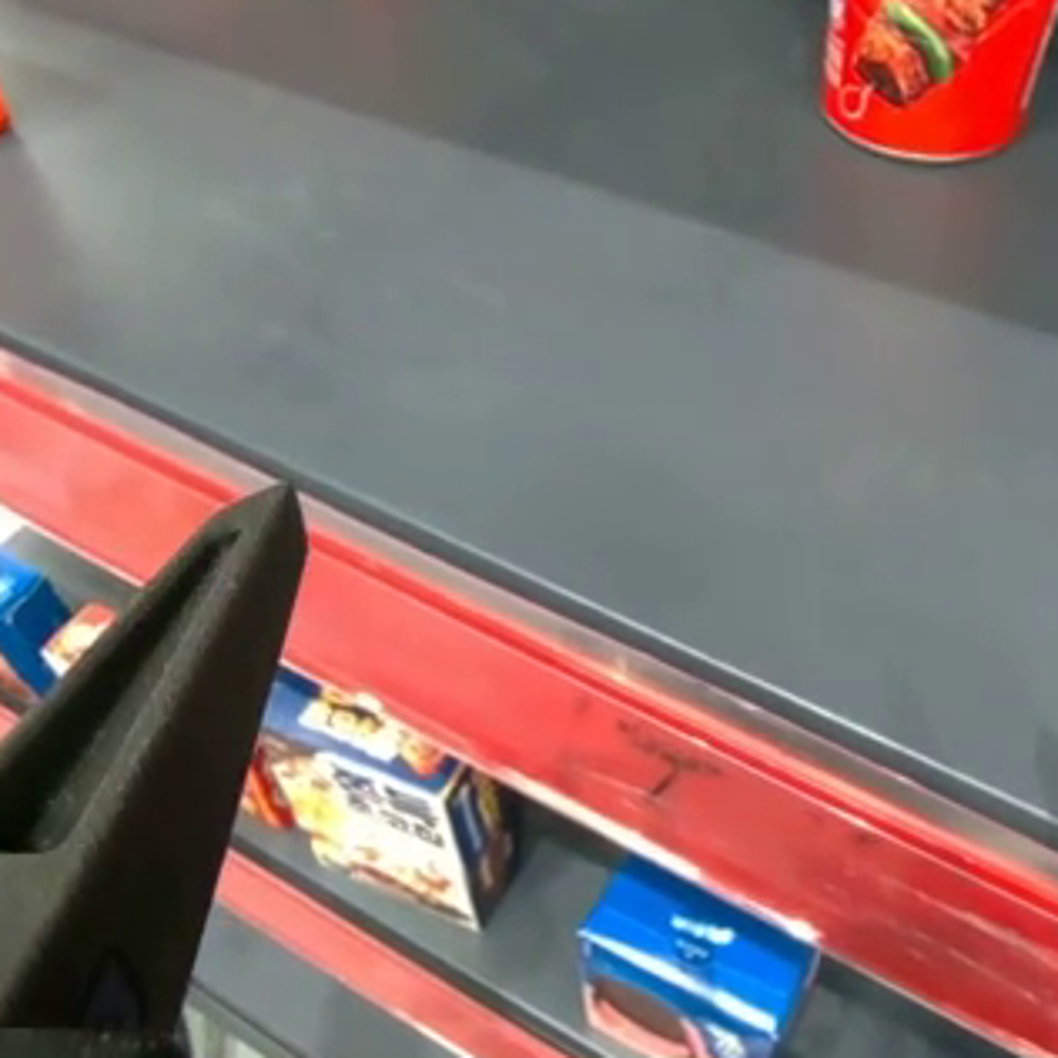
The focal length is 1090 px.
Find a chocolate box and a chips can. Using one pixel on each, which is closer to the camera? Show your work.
Chocolate box: at (701, 975), depth ~ 48.3 cm
Chips can: at (939, 18), depth ~ 34.2 cm
Depths: 34.2 < 48.3
Closer to the camera: chips can
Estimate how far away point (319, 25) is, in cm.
43.3
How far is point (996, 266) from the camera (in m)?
0.35
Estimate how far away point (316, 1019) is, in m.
0.83
